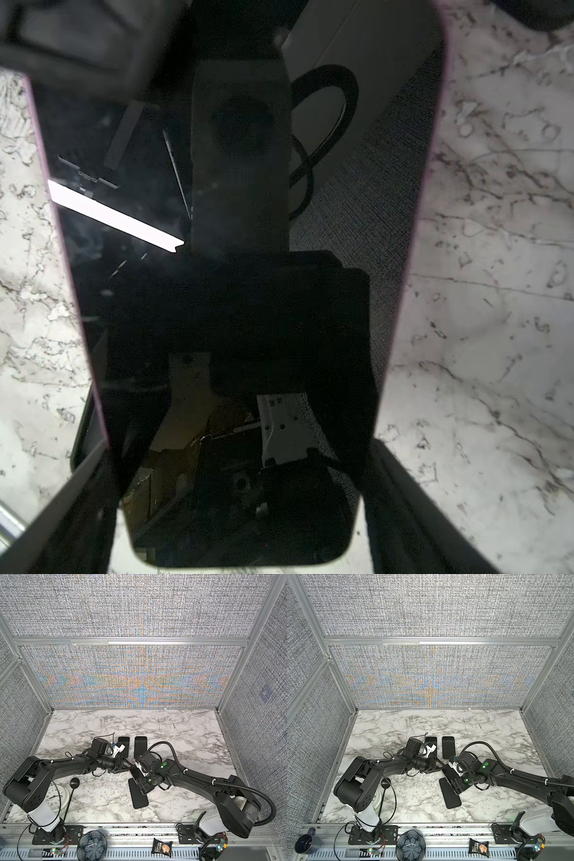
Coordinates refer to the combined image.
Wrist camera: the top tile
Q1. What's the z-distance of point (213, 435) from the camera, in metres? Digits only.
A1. 0.083

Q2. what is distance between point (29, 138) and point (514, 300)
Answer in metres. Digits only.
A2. 0.224

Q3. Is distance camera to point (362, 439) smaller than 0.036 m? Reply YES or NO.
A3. NO

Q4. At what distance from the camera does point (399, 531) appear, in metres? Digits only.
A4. 0.070

